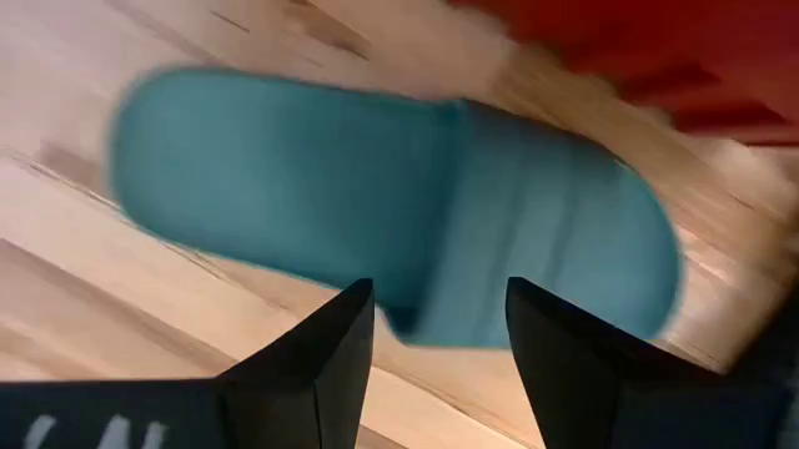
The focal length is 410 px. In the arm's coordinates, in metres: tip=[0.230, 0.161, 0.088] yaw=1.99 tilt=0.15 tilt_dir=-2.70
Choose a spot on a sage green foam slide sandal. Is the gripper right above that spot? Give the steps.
Sage green foam slide sandal: at (400, 213)
Spot straight below the gripper: (429, 223)
Gap right in the picture ~ -0.015 m
Gap up in the picture ~ 0.004 m
Picture right, in the arm's axes = (cos(yaw), sin(yaw)) = (cos(1.99), sin(1.99)) = (-0.407, 0.913)
Picture up, in the arm's axes = (-sin(yaw), cos(yaw)) = (-0.913, -0.407)
Move = gap right * picture right + gap up * picture up = -0.015 * (-0.407, 0.913) + 0.004 * (-0.913, -0.407) = (0.002, -0.015) m
New position = tip + move = (0.230, 0.161) + (0.002, -0.015) = (0.232, 0.146) m
Distance to move = sqrt(0.002**2 + (-0.015)**2) = 0.015 m
Lined up (within 0.02 m)? 0.015 < 0.02, so yes
